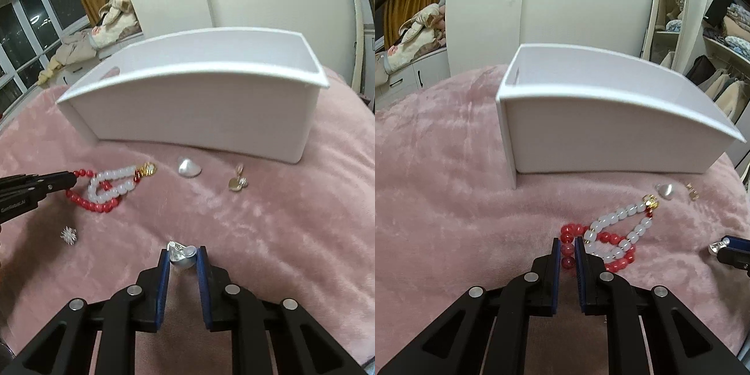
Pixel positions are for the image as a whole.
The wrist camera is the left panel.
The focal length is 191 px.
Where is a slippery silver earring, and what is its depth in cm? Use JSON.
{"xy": [181, 256], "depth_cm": 12.1}
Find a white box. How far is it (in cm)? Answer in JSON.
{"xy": [199, 102], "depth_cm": 13.9}
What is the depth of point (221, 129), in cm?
16.2
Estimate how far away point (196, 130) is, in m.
0.176
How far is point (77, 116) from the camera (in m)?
0.216
